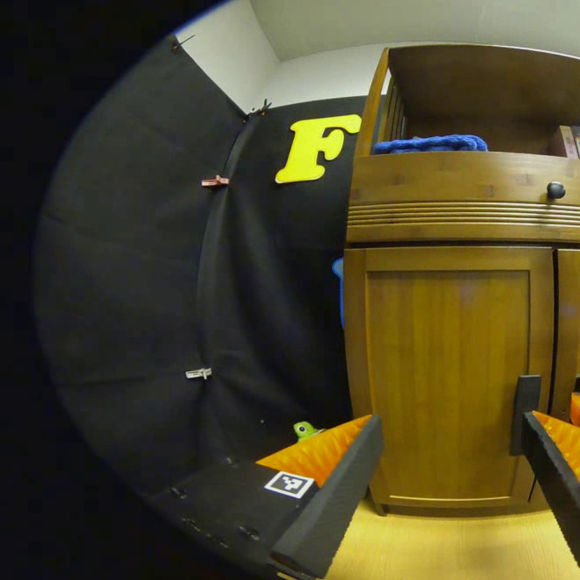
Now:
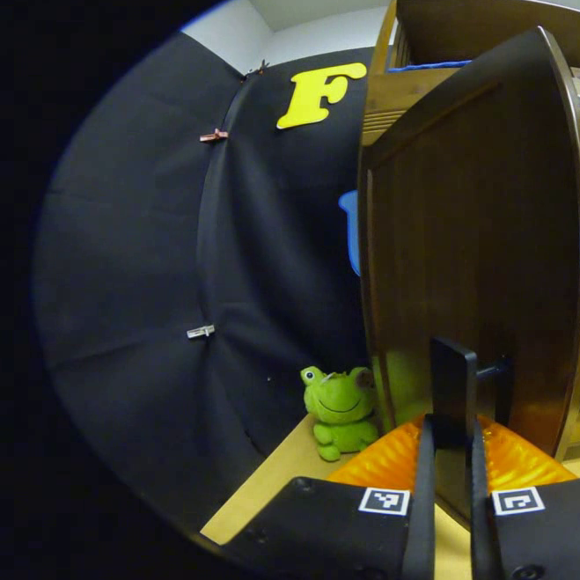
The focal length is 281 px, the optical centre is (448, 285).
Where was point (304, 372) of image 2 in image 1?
[297, 426]
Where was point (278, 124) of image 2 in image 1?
[277, 178]
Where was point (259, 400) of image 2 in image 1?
[251, 440]
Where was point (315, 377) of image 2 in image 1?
[307, 430]
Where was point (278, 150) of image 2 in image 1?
[276, 204]
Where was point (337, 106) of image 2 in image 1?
[332, 164]
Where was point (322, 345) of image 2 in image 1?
[311, 399]
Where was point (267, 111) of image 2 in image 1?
[267, 160]
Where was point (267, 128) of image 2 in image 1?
[266, 180]
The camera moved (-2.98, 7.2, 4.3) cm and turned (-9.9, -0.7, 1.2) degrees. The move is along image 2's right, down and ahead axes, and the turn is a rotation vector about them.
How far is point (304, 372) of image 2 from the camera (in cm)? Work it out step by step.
In image 1: (297, 426)
Lens distortion: too large to triangulate
Estimated depth: about 48.5 cm
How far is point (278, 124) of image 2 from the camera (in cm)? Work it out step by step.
In image 1: (277, 178)
Lens distortion: too large to triangulate
Estimated depth: about 65.1 cm
